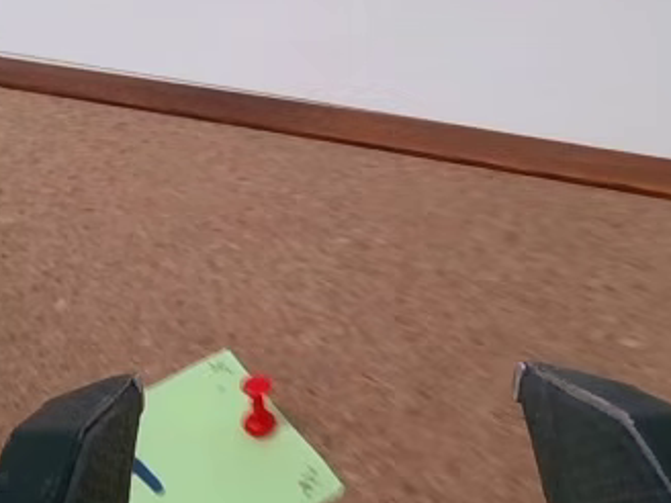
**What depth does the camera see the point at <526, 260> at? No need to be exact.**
9 inches

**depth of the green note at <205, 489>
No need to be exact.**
7 inches

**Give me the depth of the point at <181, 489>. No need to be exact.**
7 inches

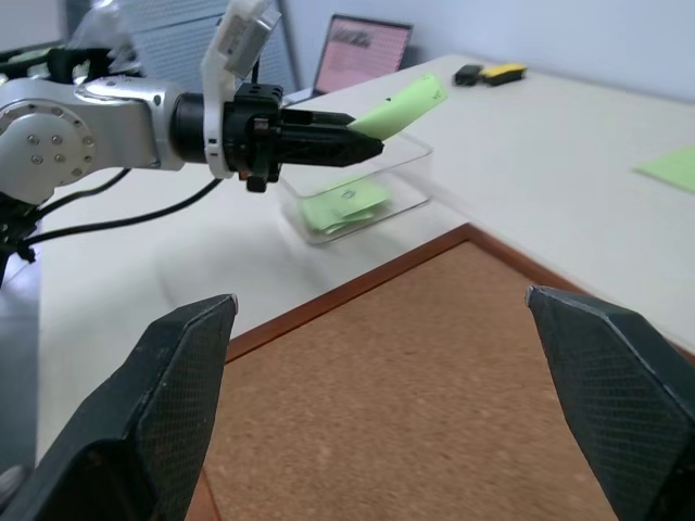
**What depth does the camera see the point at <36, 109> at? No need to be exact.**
10 inches

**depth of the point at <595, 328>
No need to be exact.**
3 inches

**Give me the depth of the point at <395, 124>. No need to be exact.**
12 inches

